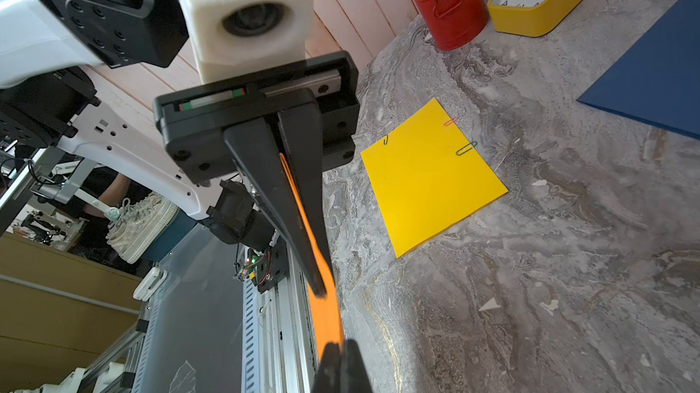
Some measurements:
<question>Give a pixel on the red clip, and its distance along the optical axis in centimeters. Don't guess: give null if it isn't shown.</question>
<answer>(450, 121), 43.1 cm</answer>
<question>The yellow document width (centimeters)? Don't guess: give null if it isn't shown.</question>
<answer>15.2</answer>
